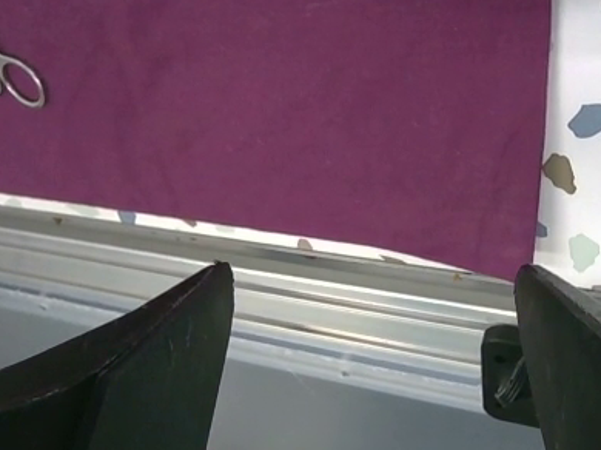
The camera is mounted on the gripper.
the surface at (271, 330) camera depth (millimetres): 374
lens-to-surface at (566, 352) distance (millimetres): 104
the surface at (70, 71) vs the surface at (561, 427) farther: surface at (70, 71)
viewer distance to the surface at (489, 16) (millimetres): 191
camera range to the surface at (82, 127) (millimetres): 317
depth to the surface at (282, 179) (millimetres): 282
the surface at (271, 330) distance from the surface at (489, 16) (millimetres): 239
